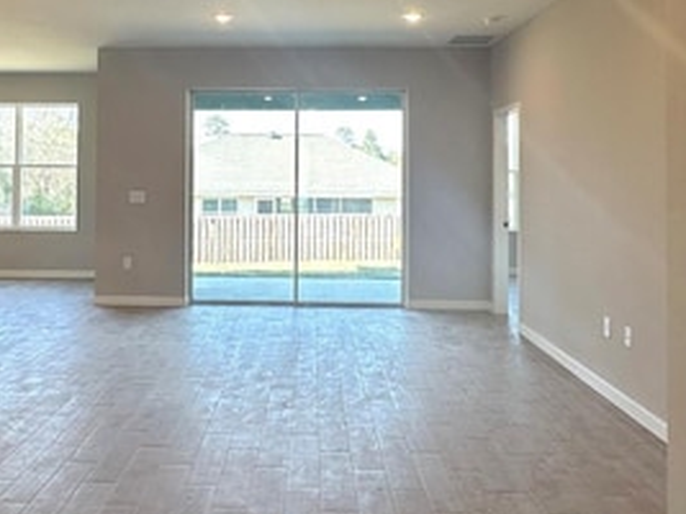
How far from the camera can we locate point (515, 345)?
6326 mm

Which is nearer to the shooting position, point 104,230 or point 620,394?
point 620,394

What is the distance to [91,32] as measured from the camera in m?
6.56

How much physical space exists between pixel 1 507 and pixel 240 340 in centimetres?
327

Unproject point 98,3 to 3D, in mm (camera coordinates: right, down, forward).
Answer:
(-1946, -2016, 5441)

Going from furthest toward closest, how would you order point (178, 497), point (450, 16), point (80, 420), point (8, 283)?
point (8, 283) → point (450, 16) → point (80, 420) → point (178, 497)

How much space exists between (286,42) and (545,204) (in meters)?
3.02

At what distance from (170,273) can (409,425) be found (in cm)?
422

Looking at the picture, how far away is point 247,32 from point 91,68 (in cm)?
315

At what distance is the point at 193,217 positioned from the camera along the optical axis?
777 cm

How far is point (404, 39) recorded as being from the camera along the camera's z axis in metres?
7.07

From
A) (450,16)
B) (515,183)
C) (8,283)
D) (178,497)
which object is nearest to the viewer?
(178,497)

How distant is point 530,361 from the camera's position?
582 cm

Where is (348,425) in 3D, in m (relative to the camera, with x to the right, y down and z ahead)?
(0.01, 0.90, 4.21)

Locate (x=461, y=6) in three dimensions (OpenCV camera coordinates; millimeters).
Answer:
(917, -1992, 5633)

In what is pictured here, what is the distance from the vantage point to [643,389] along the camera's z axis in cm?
441

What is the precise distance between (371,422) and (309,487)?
968mm

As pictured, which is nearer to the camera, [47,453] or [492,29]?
[47,453]

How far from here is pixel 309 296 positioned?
7931 mm

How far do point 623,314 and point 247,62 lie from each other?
14.9ft

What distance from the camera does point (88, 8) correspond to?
5608 mm

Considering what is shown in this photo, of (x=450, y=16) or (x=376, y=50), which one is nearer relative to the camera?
(x=450, y=16)

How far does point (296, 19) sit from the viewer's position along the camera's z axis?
605 centimetres
